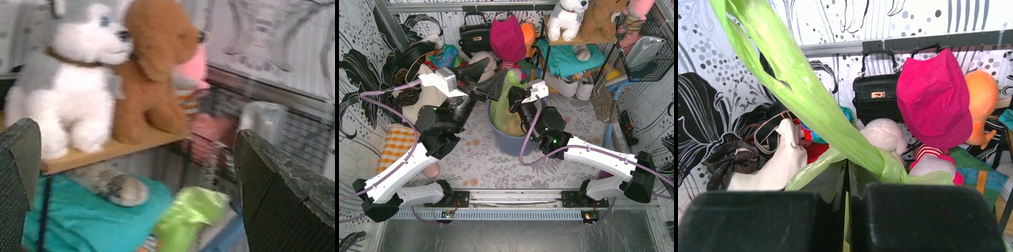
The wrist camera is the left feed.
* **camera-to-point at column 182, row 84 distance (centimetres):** 85.9
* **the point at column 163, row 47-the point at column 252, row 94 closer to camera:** point at column 163, row 47
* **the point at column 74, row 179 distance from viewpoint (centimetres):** 75.7
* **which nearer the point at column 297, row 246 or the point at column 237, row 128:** point at column 297, row 246
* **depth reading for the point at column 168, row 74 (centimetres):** 67.0
